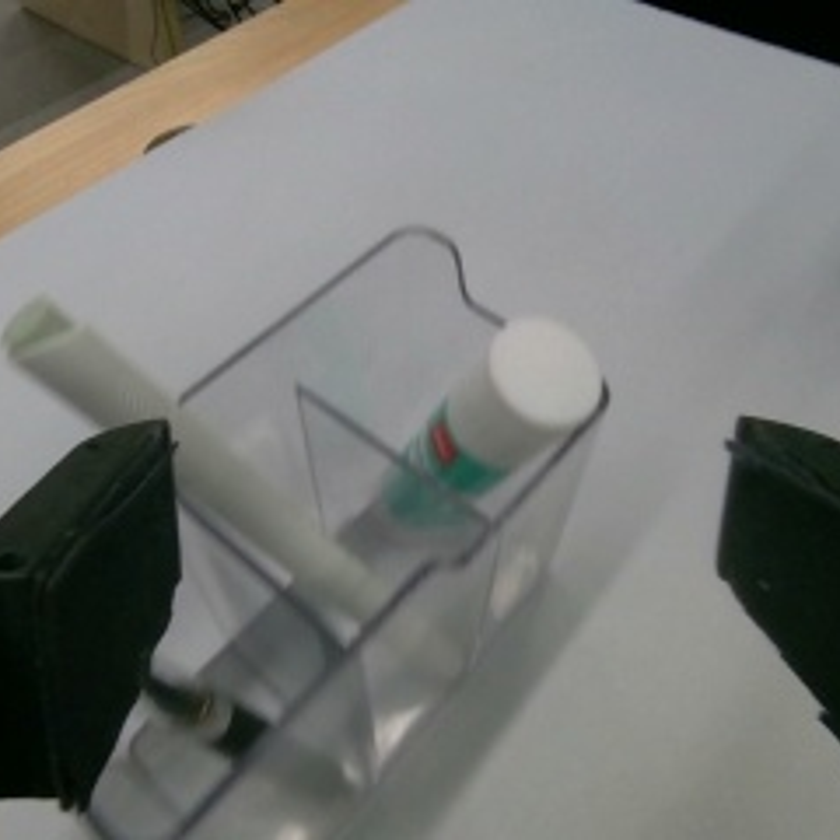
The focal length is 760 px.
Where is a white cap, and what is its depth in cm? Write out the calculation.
Location: (530, 393)
Edges: (485, 357), (562, 434)
Size in pixels = √((562 − 485)² + (434 − 357)²) = 109 px
True size ≈ 2.6 cm
Depth = focal length × true size ÷ size in pixels = 760 × 2.6 ÷ 109 = 18.1 cm
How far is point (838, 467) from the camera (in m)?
0.08
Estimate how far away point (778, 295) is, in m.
0.30
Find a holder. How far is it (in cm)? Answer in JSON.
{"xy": [320, 400], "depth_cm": 18.0}
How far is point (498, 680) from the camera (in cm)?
21.7
